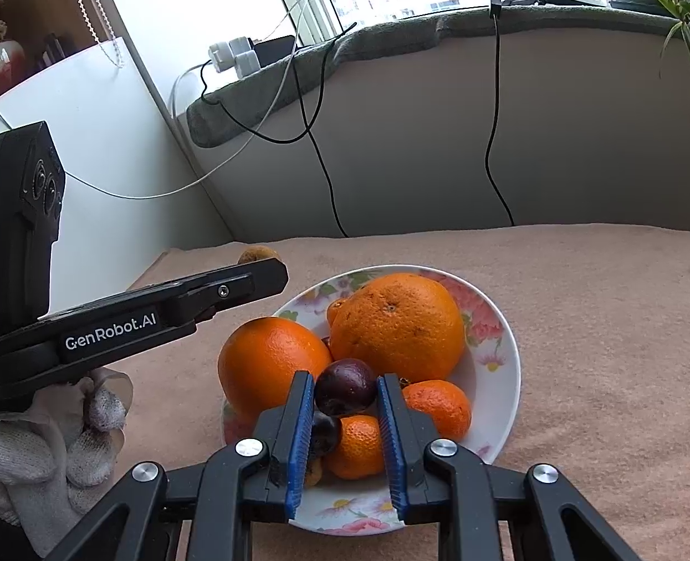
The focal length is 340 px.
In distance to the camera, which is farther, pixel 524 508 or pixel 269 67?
pixel 269 67

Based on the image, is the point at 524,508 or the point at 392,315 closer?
the point at 524,508

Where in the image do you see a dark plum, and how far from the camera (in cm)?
[344,387], 11.4 cm

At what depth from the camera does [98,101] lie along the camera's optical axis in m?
0.376

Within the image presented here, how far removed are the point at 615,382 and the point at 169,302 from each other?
0.229m

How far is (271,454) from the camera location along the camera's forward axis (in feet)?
0.250

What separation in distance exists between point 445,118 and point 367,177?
0.444ft

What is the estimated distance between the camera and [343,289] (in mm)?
252

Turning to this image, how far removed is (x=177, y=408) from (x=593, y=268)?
1.177 feet

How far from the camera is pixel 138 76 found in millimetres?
434

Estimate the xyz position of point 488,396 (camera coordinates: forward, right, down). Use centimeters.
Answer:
(15.5, 7.3, 5.8)

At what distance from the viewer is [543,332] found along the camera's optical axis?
19.2 cm

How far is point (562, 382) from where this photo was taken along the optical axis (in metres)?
0.163

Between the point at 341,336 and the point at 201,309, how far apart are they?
0.078 metres

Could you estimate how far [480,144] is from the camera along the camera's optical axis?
0.355 meters

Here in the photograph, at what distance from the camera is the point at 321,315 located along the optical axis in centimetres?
24.9

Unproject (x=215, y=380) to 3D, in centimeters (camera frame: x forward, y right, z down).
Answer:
(26.4, -10.9, 8.3)

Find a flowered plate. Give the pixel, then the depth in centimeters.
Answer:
[502,357], 16.3 centimeters

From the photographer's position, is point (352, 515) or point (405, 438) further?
point (352, 515)
